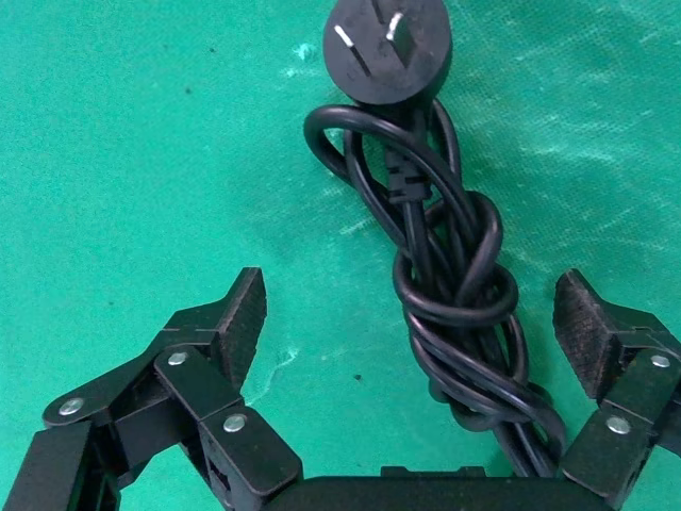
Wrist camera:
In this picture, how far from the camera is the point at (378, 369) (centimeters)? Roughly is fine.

That's 18 cm.

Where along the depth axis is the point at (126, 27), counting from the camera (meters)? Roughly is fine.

Close to 0.17 m.

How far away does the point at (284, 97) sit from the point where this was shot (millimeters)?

That's 167 mm.

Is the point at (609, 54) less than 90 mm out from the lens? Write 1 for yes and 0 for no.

0

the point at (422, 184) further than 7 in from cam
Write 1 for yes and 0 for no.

0

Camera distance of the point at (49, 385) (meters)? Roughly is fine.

0.22 m, roughly.

